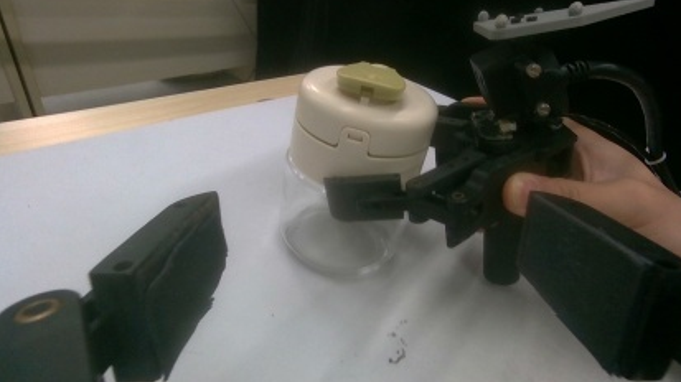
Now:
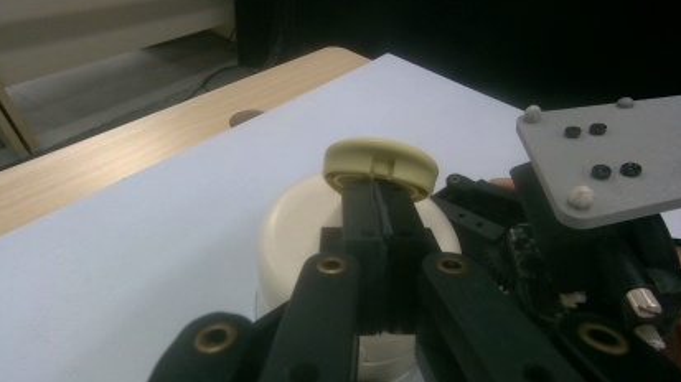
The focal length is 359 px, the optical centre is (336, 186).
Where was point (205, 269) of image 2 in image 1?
[234, 179]
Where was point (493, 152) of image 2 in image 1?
hidden
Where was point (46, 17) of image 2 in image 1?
[90, 41]
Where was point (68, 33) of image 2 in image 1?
[105, 57]
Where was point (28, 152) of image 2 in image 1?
hidden
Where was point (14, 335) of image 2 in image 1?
[84, 195]
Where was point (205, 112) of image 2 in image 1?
[235, 96]
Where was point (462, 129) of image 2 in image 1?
hidden
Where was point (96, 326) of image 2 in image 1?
[146, 200]
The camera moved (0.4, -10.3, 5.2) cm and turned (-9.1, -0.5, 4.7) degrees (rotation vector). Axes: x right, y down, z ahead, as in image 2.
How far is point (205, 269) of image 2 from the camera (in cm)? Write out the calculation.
Same point in image 1: (234, 179)
Lens distortion: small
Corrected for the turn = (234, 179) rotated by (9.1, 0.5, -4.7) degrees = (233, 130)
Shift in y = 130 - 269 = -139 px
Pixels from centre = 130 - 186 = -56 px
Depth = (focal length * move down - pixels from centre * move ahead) / shift = (359 * (-10.3) - (-56) * 5.2) / (-139) = (-3697.7 - (-291.2)) / (-139) = -3406.5 / (-139) = 24.5 cm
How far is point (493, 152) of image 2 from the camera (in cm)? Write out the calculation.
Same point in image 1: hidden, so can't triangulate
Estimated depth ~ 38.1 cm
